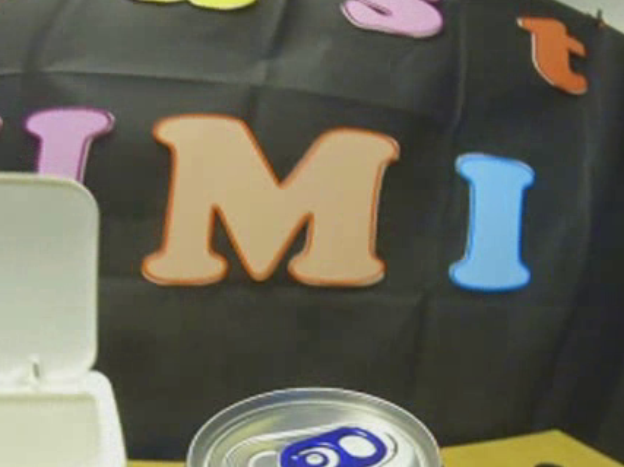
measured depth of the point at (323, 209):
0.66 m
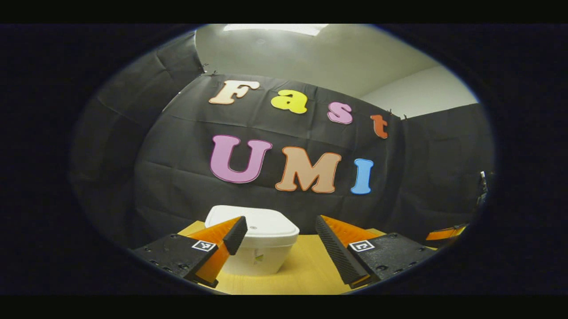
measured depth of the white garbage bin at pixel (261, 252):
0.24 m
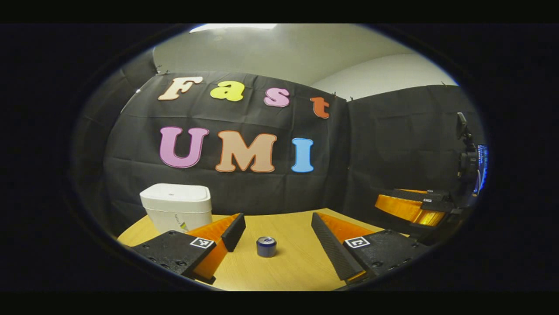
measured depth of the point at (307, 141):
0.93 m
